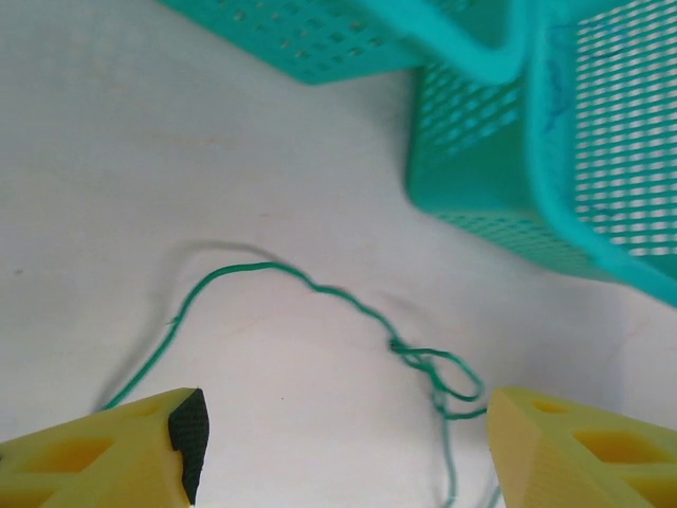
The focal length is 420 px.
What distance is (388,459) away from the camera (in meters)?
0.233

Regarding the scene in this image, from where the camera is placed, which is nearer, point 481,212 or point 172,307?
point 172,307

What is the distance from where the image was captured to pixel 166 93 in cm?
18.1

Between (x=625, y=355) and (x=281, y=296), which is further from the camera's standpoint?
(x=625, y=355)

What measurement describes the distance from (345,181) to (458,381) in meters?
0.152

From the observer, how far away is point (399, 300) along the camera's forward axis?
251mm

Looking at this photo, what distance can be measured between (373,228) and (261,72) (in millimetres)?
103

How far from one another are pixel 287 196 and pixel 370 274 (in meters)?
0.067

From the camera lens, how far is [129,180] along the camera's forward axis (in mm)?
169

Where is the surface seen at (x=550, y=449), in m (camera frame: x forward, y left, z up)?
(0.067, -0.034, -0.032)

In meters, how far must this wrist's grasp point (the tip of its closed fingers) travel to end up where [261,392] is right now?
0.110

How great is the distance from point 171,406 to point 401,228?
0.196 metres

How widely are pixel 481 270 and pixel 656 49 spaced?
267mm

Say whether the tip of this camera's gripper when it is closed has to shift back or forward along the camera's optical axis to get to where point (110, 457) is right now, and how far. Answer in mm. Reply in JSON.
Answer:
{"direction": "back", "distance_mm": 30}

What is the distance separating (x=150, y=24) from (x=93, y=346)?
5.42 inches

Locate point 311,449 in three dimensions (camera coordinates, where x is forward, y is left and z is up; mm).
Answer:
(205, 14, -97)

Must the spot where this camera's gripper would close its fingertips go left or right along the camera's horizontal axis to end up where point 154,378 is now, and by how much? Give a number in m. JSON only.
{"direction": "left", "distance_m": 0.076}

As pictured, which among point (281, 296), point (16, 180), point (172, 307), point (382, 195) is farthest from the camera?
point (382, 195)

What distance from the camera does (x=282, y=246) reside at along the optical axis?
208 mm

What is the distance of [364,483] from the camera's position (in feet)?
0.727

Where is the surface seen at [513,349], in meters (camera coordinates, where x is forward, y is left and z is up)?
(0.316, -0.133, -0.073)

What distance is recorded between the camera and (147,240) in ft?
0.560

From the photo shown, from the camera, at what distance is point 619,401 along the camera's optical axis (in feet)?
1.361

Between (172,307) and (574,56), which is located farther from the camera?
(574,56)

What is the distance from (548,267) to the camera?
13.20 inches

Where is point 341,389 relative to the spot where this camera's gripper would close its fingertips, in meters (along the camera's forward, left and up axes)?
(0.126, 0.000, -0.037)

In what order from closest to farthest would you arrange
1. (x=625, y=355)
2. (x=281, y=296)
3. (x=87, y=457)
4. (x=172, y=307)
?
(x=87, y=457), (x=172, y=307), (x=281, y=296), (x=625, y=355)
